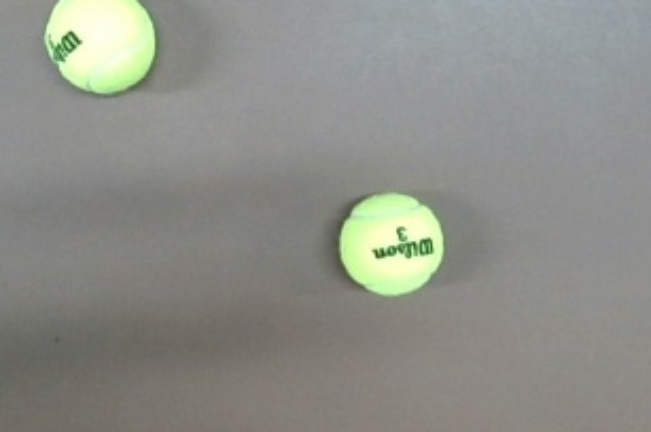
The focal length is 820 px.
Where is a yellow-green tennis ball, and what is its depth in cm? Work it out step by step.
Pixel: (98, 37)
Edge pixels: (61, 0), (140, 79)
Span in pixels = √((140 − 61)² + (79 − 0)²) = 112 px
Physical span ≈ 6.6 cm
Depth = focal length × physical span / span in pixels = 820 × 6.6 / 112 = 48.3 cm
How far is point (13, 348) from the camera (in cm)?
60.2
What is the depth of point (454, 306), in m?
0.594
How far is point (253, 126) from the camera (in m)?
0.570
